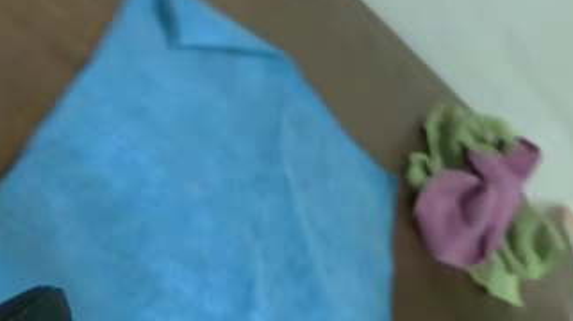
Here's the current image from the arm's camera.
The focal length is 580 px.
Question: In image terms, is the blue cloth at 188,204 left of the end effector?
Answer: Yes

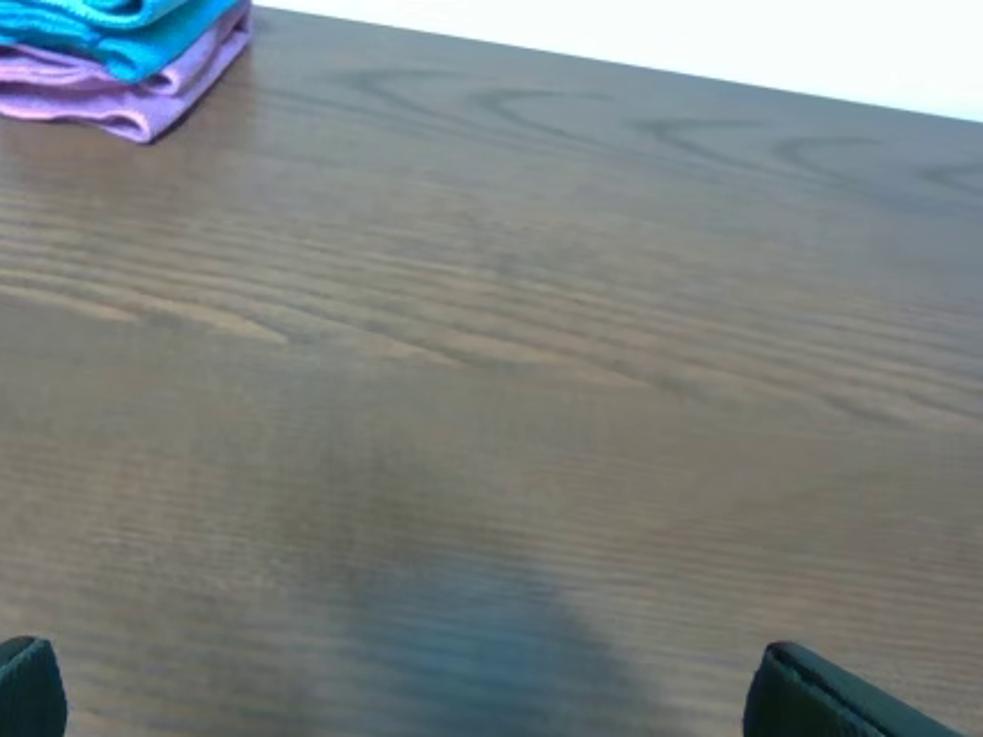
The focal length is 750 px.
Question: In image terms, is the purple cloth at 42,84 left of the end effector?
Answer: Yes

